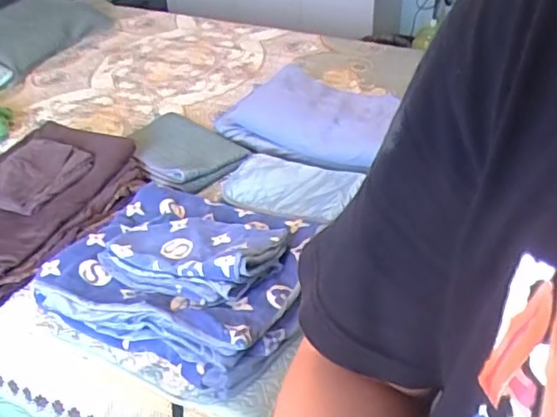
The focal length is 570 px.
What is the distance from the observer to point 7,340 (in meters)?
1.184

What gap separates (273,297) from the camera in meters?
1.072

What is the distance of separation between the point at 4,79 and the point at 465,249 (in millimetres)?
1909

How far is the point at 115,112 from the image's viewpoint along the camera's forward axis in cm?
181.6

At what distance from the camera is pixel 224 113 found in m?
1.800

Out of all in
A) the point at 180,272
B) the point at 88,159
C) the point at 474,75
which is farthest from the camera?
the point at 88,159

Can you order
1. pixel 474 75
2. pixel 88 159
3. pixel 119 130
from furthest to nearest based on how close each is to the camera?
pixel 119 130, pixel 88 159, pixel 474 75

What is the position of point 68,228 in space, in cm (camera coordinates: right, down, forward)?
(-47.9, 4.6, 130.6)

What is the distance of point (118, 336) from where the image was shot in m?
1.069

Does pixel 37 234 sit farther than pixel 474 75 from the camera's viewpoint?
Yes

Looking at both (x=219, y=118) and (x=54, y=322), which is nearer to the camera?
(x=54, y=322)

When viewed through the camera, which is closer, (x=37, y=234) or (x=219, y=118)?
(x=37, y=234)

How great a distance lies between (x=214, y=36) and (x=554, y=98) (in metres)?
2.227

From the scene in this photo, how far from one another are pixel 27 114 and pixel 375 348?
171.1 centimetres

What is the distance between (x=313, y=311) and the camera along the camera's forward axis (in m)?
0.309

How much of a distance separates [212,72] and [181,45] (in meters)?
0.183

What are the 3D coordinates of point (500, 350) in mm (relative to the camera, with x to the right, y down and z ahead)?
(84, 54, 216)

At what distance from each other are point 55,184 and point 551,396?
1.318m

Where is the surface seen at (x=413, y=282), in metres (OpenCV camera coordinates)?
(0.063, 0.035, 0.266)

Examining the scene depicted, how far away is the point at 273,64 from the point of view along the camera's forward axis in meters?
2.514

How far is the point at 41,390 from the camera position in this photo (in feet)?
3.792

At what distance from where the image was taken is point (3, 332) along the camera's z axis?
1.184 m

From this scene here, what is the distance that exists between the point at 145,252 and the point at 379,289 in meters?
0.941
